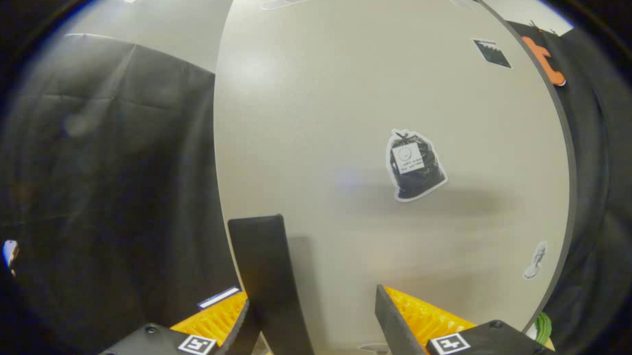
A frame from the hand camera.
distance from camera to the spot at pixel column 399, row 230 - 15 cm
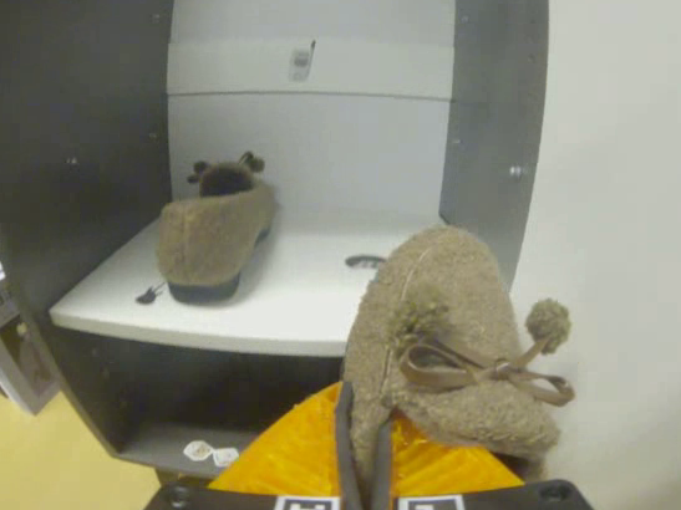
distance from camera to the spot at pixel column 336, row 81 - 44 cm
